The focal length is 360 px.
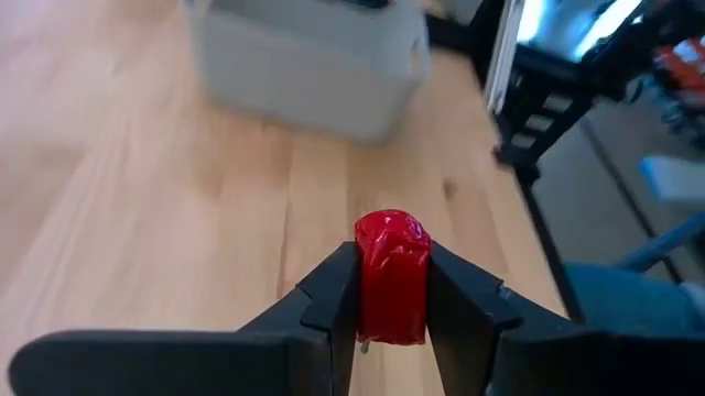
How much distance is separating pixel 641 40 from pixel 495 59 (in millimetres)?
233

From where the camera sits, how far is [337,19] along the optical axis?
1.197 ft

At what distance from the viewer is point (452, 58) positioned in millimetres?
493

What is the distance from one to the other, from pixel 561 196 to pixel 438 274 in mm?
1844

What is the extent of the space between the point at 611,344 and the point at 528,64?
567 millimetres

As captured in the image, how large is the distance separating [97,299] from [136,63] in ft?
0.70

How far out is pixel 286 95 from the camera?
0.957 feet

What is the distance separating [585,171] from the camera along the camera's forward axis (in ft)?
6.12

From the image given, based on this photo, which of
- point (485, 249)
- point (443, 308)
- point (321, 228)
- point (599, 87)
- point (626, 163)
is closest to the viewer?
point (443, 308)

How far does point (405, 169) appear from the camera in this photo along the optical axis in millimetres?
326

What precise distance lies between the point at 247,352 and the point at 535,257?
318mm

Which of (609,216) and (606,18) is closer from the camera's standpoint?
(606,18)

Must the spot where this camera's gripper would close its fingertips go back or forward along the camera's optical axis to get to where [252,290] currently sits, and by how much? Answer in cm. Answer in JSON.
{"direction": "forward", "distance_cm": 10.7}

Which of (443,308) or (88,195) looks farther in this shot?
(88,195)

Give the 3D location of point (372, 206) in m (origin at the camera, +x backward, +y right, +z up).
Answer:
(-0.285, 0.014, -0.004)

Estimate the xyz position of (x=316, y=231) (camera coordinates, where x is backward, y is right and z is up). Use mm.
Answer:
(-255, -27, -21)

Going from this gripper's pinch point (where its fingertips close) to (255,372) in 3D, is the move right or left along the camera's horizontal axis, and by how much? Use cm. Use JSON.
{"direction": "left", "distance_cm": 2.0}

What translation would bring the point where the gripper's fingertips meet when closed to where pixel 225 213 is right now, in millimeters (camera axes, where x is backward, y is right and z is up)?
(-132, -98, 11)

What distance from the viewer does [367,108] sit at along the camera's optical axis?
11.72 inches

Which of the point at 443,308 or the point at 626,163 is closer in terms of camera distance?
the point at 443,308

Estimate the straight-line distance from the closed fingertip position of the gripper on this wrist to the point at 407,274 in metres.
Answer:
0.02

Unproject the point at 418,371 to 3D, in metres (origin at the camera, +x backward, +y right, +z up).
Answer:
(-0.216, 0.038, -0.103)

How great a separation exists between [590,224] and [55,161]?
1875 millimetres

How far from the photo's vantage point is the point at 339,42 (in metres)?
0.38

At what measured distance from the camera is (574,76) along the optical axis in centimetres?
53.5

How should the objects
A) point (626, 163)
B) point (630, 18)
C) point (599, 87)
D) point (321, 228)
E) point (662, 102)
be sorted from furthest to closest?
point (662, 102) > point (626, 163) > point (599, 87) > point (630, 18) > point (321, 228)

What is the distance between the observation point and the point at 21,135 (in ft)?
0.76
